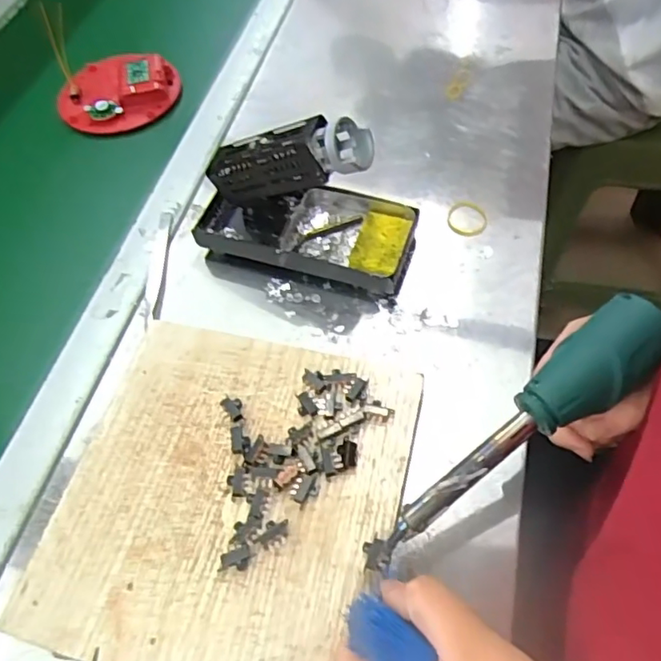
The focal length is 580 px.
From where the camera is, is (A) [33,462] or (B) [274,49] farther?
(B) [274,49]

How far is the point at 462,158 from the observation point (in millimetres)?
523

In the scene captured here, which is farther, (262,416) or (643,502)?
(262,416)

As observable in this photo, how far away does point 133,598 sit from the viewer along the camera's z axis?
1.054 ft

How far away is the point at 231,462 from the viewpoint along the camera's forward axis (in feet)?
1.189

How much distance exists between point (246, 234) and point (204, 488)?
216mm

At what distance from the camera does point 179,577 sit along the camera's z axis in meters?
0.326

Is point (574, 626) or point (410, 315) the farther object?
point (410, 315)

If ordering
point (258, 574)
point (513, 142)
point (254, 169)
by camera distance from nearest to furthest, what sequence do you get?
point (258, 574)
point (254, 169)
point (513, 142)

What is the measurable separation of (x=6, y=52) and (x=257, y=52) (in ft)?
1.007

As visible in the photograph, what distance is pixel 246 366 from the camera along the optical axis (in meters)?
0.396

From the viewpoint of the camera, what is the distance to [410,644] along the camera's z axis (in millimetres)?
268

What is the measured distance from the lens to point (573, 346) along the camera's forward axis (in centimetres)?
31.2

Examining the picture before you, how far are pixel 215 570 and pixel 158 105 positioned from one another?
1.464ft

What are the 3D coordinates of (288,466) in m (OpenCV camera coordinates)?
(-0.025, 0.082, 0.349)

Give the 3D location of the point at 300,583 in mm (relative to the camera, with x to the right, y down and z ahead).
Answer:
(-17, 140, 321)

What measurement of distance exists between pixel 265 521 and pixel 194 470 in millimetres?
57

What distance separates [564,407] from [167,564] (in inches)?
9.26

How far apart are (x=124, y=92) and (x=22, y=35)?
250 mm

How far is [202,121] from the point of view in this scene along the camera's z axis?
55.0 cm

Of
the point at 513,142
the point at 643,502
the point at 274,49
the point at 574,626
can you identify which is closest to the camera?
the point at 643,502

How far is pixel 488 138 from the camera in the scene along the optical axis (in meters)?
0.529

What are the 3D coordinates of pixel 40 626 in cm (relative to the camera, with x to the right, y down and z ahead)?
(-15.8, 16.1, 31.5)
